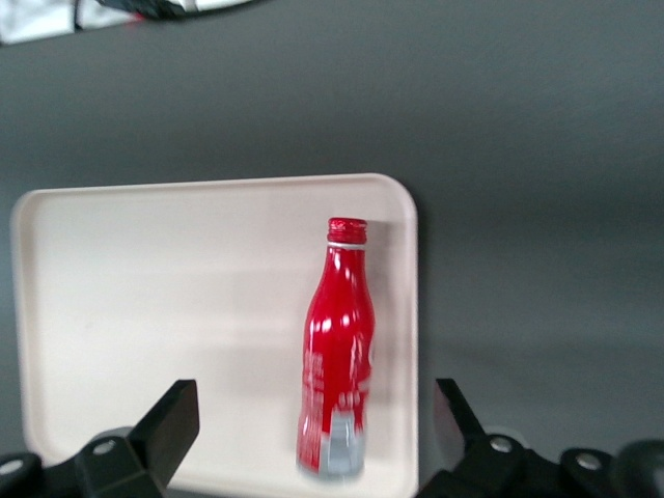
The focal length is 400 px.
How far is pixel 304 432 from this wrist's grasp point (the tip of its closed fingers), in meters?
0.160

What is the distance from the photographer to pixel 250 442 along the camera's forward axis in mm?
351

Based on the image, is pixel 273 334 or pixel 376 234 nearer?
pixel 376 234

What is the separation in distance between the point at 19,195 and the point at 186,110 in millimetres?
204

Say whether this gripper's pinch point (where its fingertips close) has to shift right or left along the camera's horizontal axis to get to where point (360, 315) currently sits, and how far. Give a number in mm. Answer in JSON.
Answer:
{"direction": "right", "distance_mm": 27}

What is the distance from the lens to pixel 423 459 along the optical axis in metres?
0.320

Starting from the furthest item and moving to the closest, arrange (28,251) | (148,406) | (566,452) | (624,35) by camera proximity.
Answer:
(28,251) > (148,406) > (624,35) > (566,452)

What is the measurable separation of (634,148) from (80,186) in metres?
0.472

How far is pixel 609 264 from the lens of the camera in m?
0.287

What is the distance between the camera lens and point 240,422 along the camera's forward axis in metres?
0.352

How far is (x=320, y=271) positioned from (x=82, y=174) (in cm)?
25.4

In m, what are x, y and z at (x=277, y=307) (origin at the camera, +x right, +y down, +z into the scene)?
(-0.050, 0.050, 0.342)

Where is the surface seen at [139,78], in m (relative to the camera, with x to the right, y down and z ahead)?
(-0.182, -0.158, 0.366)

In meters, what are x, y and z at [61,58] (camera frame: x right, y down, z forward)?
(-0.266, -0.185, 0.383)

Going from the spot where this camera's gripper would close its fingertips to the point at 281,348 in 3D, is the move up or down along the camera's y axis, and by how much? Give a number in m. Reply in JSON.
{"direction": "down", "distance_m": 0.031}

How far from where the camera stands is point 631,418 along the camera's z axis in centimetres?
28.7

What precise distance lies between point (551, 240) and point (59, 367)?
465 mm

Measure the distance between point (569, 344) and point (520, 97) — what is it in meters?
0.189

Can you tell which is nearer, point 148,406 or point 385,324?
point 385,324

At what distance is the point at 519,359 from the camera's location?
303mm

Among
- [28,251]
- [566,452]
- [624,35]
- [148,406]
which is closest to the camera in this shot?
[566,452]

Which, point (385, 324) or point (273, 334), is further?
point (273, 334)

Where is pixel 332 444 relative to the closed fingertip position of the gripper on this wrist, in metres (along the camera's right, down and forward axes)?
(0.007, 0.085, 0.127)

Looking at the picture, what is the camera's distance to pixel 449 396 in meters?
0.122

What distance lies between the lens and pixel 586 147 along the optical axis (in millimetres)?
288

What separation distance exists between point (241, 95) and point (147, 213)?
0.450 ft

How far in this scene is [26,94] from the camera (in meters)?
0.394
